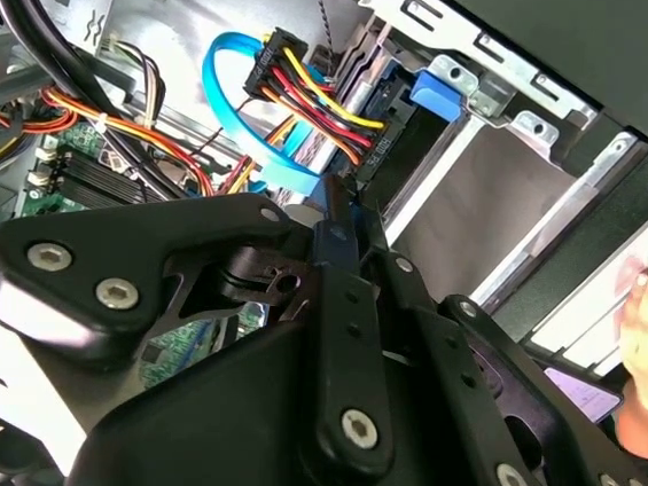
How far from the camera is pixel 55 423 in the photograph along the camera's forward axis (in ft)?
0.212

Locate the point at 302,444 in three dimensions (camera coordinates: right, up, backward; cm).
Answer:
(-0.3, -2.9, -6.5)

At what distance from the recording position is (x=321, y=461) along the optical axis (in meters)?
0.061

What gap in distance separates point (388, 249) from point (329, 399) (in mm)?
69

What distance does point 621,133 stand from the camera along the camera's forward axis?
0.146 m

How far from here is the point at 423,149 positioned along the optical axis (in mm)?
165

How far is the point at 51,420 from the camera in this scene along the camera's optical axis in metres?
0.065

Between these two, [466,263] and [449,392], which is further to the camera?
[466,263]

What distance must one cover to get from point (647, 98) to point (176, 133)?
27.0 cm

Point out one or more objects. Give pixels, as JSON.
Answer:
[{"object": "blue cable", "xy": [249, 136]}]

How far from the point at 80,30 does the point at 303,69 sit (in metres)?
0.143

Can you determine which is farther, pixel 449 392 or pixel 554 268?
pixel 554 268

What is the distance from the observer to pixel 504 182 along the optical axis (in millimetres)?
232

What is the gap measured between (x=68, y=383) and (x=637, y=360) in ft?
1.468

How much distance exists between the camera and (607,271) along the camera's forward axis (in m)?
0.378

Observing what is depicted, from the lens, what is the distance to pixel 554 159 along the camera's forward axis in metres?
0.157

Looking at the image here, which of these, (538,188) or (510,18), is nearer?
(510,18)

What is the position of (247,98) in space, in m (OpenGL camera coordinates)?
(-0.052, 0.097, -0.301)
